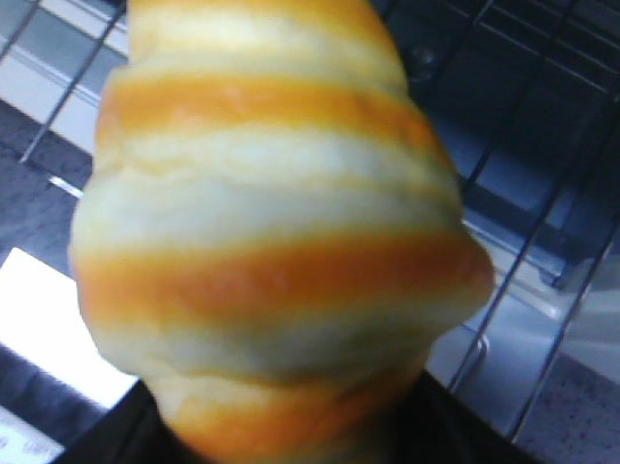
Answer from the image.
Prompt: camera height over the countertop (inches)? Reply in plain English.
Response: The camera is at 9.1 inches.

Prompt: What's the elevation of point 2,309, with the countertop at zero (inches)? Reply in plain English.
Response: It's 0.0 inches up.

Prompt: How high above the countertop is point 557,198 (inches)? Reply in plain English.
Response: Its height is 1.6 inches.

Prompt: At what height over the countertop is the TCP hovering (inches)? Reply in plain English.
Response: The drop is 4.4 inches.

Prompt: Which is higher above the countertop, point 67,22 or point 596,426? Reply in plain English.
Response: Point 67,22 is higher.

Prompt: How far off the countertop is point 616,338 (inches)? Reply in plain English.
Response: It's 2.7 inches up.

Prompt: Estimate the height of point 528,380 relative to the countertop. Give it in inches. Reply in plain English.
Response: It's 1.6 inches up.

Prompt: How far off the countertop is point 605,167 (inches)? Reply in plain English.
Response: It's 1.6 inches up.

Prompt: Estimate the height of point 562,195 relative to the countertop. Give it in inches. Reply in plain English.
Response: Its height is 1.6 inches.

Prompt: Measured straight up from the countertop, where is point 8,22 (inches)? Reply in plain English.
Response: Its height is 1.7 inches.

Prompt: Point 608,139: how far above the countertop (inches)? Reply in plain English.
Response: It's 1.6 inches up.

